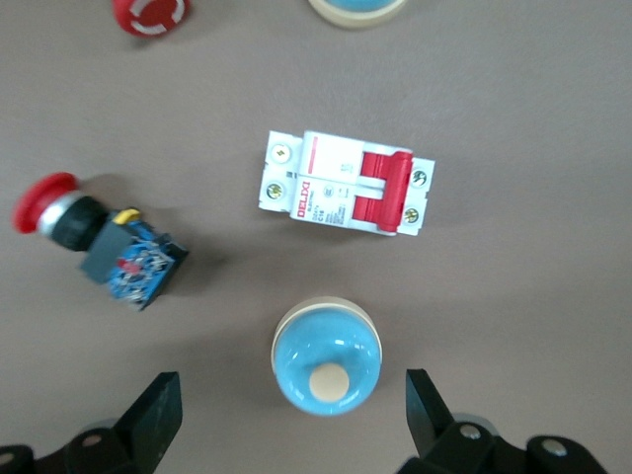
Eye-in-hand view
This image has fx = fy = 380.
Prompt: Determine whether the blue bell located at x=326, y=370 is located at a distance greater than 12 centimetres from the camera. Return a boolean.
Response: True

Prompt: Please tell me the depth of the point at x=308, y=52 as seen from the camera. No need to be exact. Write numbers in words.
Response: Twenty-one centimetres.

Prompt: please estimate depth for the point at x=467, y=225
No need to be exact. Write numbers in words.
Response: Twenty-two centimetres.

